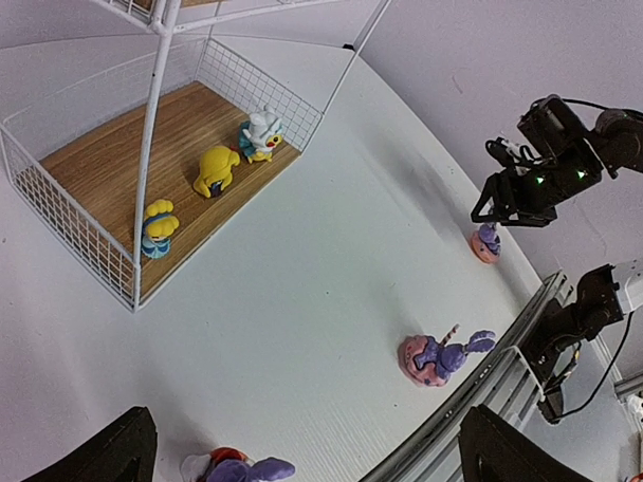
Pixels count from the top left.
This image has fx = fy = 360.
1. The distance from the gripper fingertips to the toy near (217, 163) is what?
About 282 mm
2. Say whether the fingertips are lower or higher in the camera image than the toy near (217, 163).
Lower
